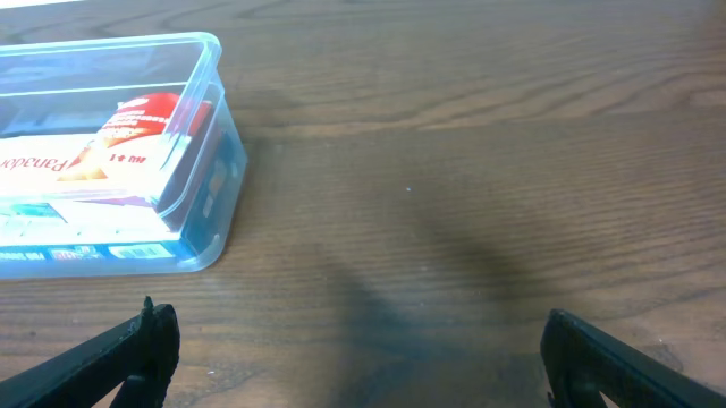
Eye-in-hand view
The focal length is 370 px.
Query: Check the distance from my fingertips to the container located at (115, 210).
Result: 179 mm.
